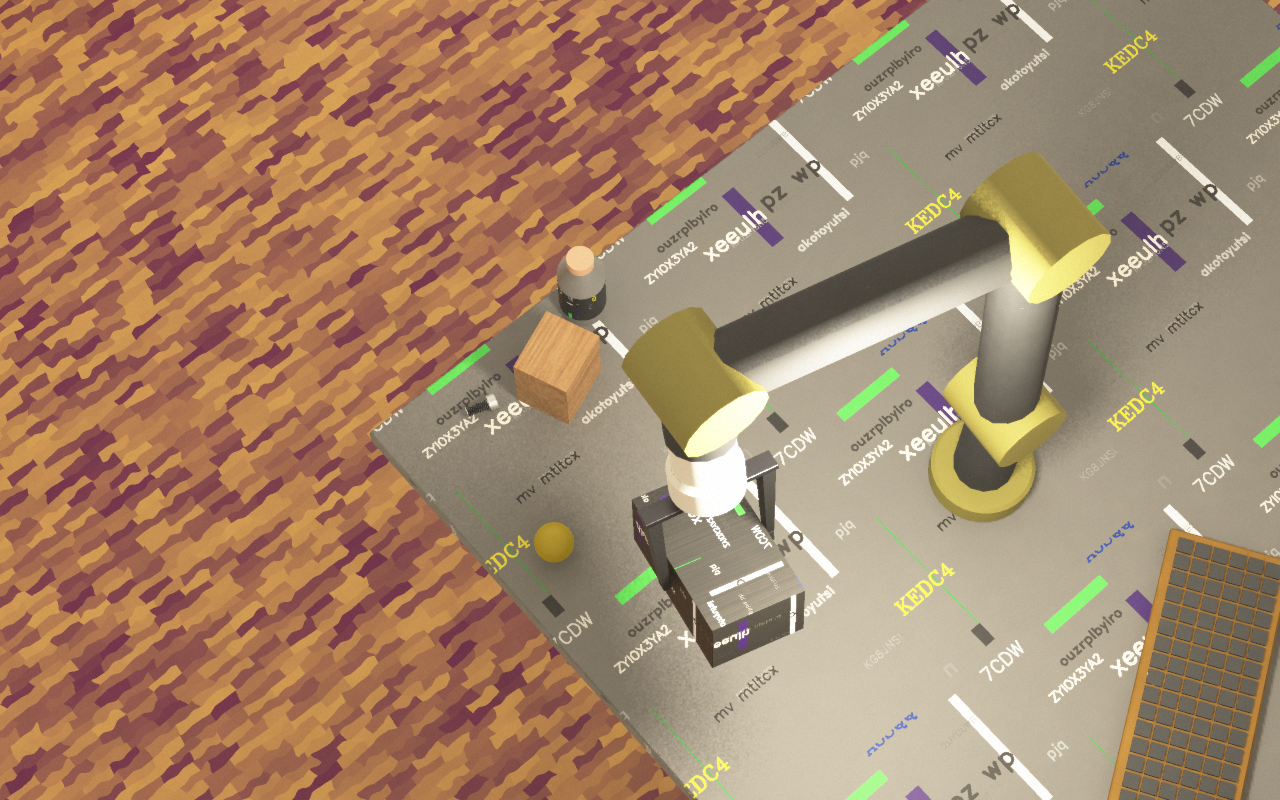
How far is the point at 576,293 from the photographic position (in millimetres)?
2491

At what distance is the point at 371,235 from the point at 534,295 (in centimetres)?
28.4

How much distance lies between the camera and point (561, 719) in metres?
3.35

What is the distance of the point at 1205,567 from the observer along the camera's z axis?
7.984 feet

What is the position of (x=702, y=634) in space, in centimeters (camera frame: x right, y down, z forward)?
(5.7, 21.4, 209.0)

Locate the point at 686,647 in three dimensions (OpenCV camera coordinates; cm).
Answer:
(4.9, 26.1, 241.9)

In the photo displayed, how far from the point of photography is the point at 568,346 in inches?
96.77

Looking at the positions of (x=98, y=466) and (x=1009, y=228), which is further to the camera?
(x=98, y=466)

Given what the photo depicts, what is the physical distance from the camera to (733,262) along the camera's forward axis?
2597 mm

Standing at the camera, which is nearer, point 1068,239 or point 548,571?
point 1068,239

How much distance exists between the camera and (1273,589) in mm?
2423

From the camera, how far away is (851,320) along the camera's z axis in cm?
187.9

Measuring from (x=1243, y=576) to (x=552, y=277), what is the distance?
1485 mm

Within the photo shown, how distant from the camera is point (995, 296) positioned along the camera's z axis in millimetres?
1998

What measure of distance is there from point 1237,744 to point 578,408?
0.78 metres

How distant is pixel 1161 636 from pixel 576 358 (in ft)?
2.24

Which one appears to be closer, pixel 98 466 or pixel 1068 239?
pixel 1068 239
